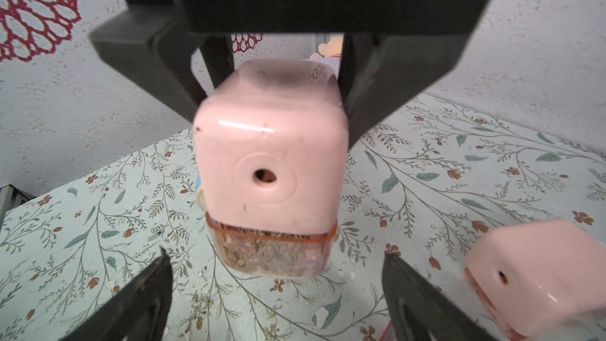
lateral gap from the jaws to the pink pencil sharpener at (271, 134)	0.3 centimetres to the left
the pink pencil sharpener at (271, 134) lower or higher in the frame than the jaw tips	Higher
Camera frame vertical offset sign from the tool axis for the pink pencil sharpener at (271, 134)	Up
